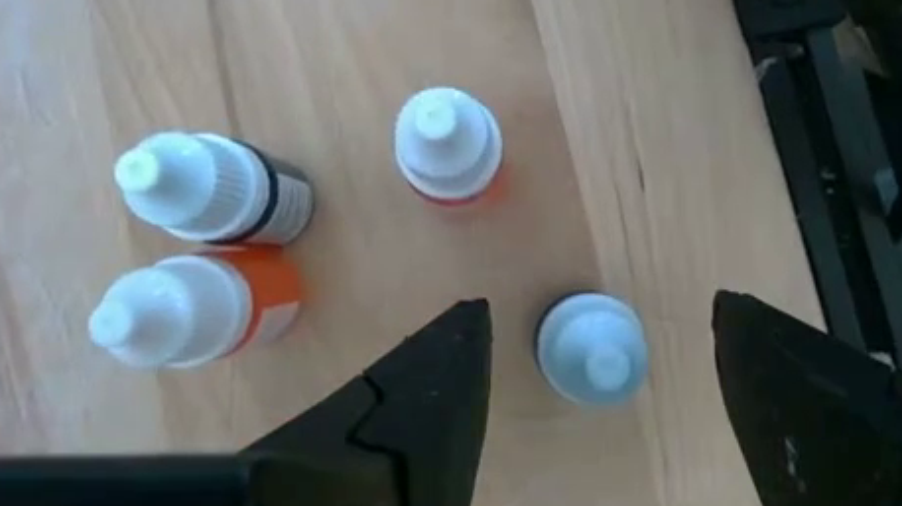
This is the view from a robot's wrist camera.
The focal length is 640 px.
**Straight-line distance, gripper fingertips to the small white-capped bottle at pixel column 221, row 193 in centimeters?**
Looks like 6.4cm.

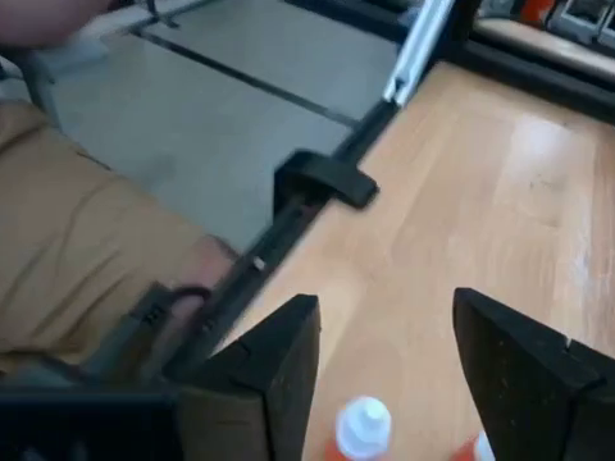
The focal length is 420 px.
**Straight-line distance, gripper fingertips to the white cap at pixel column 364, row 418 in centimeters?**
Looks like 4.4cm.

